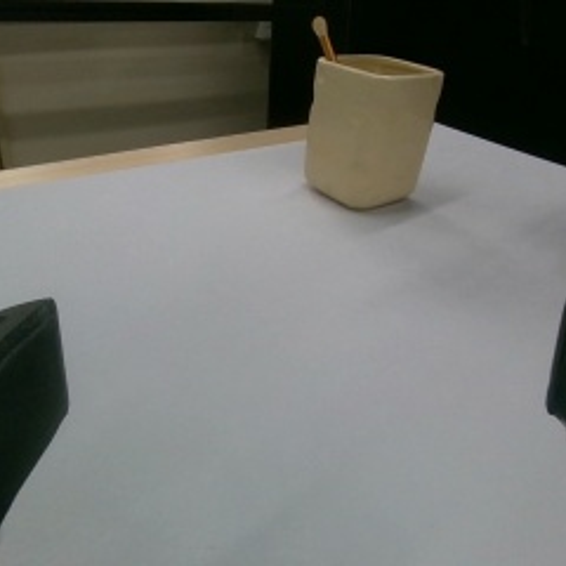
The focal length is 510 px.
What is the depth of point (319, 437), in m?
0.23
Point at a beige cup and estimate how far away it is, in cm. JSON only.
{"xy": [378, 90], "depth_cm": 37.6}
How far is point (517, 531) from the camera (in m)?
0.20
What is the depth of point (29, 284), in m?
0.31
